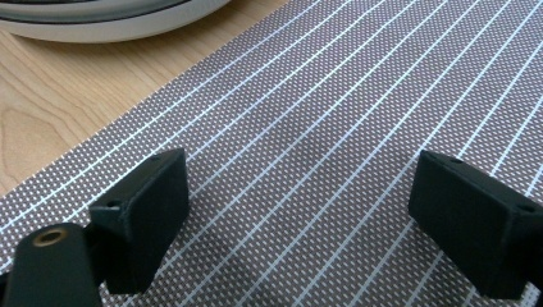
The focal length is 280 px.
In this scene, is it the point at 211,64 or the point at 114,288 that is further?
the point at 211,64

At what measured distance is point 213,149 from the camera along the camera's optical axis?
0.112m

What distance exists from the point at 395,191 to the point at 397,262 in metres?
0.025

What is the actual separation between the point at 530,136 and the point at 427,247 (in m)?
0.070

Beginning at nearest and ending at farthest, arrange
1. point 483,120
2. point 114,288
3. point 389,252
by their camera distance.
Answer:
point 114,288, point 389,252, point 483,120

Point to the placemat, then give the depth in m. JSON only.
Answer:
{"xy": [320, 128], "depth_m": 0.117}

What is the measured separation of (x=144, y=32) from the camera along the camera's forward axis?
0.114 meters

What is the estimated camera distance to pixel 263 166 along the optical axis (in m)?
0.108

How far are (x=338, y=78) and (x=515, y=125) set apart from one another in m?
0.077

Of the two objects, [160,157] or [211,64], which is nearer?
[160,157]

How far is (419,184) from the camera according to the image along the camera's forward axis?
8.4 cm

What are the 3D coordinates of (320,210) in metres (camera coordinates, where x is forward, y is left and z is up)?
(0.100, -0.018, -0.021)

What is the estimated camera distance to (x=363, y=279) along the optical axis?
0.294 feet

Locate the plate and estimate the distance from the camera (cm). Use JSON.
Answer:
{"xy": [96, 19], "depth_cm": 10.1}

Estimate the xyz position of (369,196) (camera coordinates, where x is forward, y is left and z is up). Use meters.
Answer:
(0.103, -0.036, -0.016)

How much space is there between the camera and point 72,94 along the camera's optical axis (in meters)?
0.126

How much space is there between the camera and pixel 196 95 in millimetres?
125

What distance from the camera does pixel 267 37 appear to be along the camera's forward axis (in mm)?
142

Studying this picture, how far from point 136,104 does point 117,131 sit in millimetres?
15
